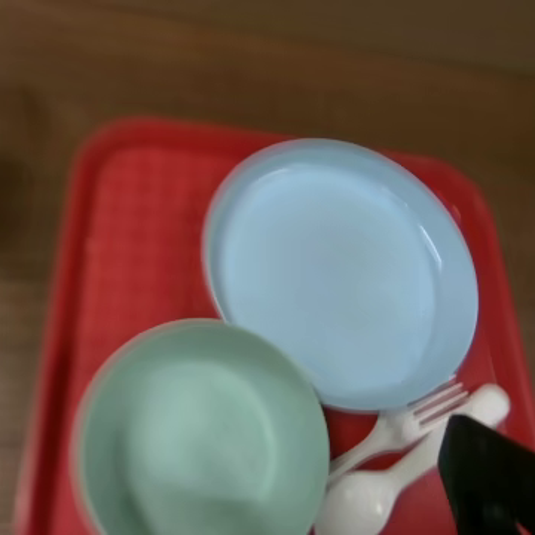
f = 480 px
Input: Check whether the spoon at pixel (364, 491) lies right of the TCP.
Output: yes
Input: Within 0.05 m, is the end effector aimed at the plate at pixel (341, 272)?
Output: no
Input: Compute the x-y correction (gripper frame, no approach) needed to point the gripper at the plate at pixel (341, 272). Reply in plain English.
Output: The in-plane displacement from the gripper axis to the plate at pixel (341, 272) amounts to 0.087 m right and 0.072 m down.
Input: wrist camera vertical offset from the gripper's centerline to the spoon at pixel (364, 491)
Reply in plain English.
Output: From the hand camera's perspective, the spoon at pixel (364, 491) is offset from the gripper centerline by 0.154 m down.
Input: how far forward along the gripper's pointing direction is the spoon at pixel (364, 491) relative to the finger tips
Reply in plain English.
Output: The fingertips would draw even with the spoon at pixel (364, 491) after a forward move of 0.113 m.
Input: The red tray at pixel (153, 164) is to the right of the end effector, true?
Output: no
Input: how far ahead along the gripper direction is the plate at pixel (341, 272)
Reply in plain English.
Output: Projected onto the approach axis, the distance from the fingertips to the plate at pixel (341, 272) comes to 0.219 m.
